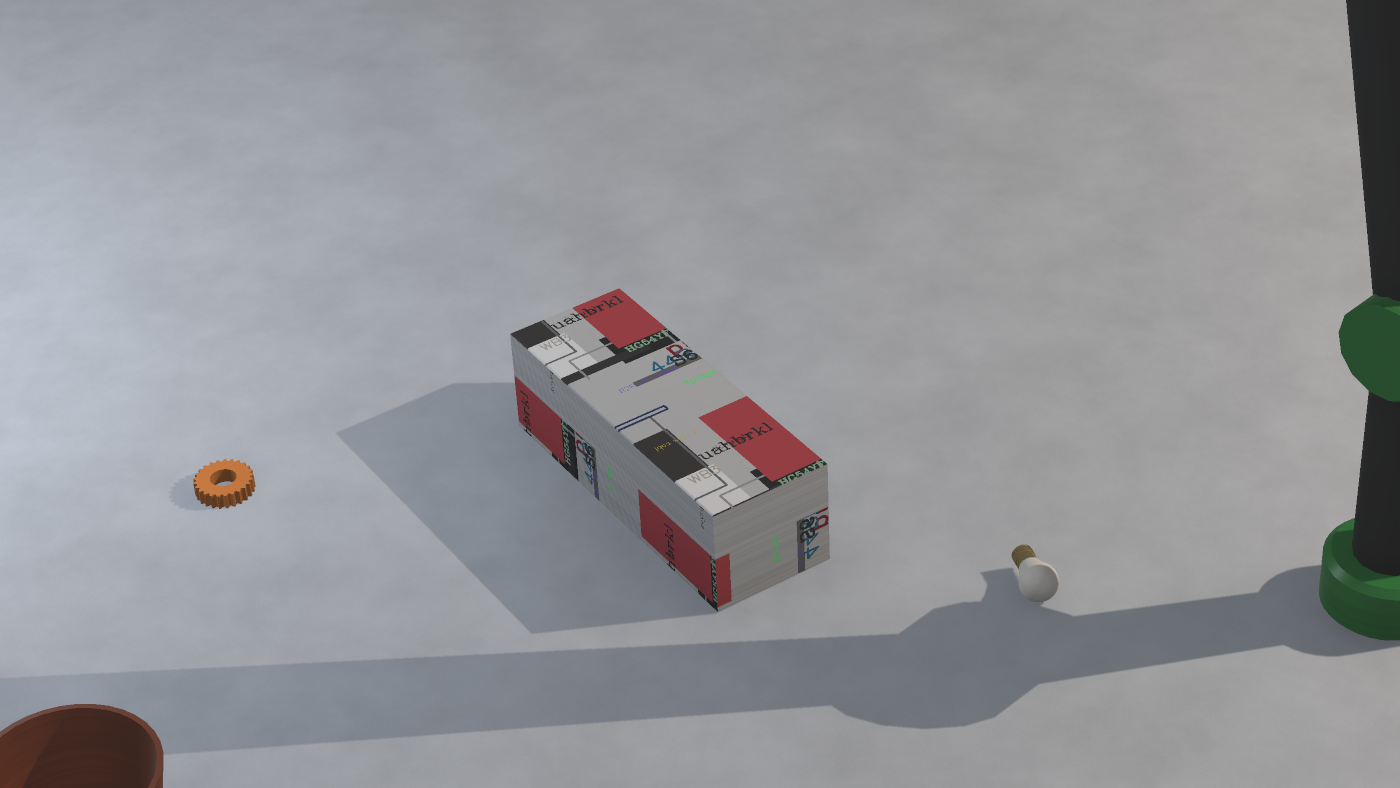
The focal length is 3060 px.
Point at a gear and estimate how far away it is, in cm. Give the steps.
Location: (226, 492)
Endpoints: (194, 488), (253, 478)
Apparent size = sqrt((253 - 194)^2 + (488 - 478)^2) = 60 px
True size: about 3.3 cm
Depth = focal length * true size / apparent size = 3060 * 3.3 / 60 = 168.3 cm
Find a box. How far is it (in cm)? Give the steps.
Location: (672, 448)
Endpoints: (610, 509), (730, 382)
Apparent size = sqrt((730 - 610)^2 + (509 - 382)^2) = 175 px
True size: about 9.7 cm
Depth = focal length * true size / apparent size = 3060 * 9.7 / 175 = 169.6 cm
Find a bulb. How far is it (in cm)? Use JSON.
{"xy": [1034, 575], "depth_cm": 160.7}
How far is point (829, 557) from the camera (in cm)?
165.4
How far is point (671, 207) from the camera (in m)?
1.936
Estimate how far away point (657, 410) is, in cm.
165.7
